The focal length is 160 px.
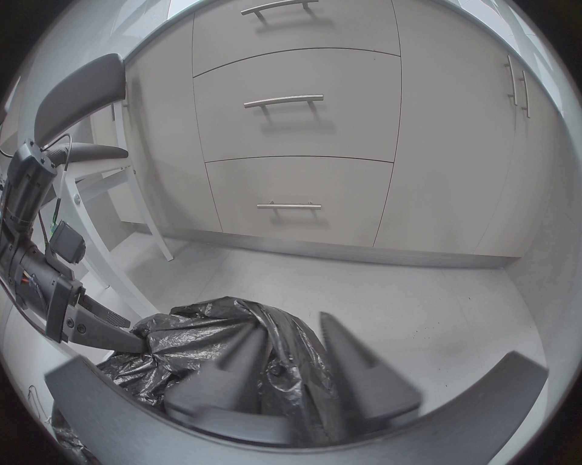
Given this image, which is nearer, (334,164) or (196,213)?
(334,164)

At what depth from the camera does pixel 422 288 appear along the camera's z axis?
38.6cm

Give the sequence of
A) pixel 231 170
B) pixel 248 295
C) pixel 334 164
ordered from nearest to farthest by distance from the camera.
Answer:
pixel 334 164 → pixel 231 170 → pixel 248 295

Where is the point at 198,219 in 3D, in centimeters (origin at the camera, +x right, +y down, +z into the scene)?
(-31.2, -4.0, 47.9)

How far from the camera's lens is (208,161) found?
14.08 inches

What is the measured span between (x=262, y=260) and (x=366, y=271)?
0.351 meters

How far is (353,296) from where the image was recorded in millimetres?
397

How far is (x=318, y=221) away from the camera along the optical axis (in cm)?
39.0

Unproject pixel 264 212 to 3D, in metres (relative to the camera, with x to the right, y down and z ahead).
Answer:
(-0.070, -0.051, 0.410)

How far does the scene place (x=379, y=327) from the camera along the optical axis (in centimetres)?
31.3

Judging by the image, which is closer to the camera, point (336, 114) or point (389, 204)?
point (336, 114)

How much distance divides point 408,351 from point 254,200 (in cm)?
52.4

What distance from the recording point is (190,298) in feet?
1.317

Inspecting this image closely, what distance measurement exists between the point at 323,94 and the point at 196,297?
0.595 metres

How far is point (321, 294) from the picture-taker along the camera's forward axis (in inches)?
16.28

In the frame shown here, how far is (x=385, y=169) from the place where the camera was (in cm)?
28.6

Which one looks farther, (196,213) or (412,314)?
(196,213)

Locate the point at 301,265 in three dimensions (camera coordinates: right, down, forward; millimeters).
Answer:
(33, 111, 508)

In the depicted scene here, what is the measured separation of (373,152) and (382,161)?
0.028 m

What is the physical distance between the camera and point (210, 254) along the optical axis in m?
0.567

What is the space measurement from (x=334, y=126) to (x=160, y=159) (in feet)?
1.670

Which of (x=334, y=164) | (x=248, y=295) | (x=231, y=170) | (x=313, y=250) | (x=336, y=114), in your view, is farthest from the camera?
(x=313, y=250)

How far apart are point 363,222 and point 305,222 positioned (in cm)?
14.6
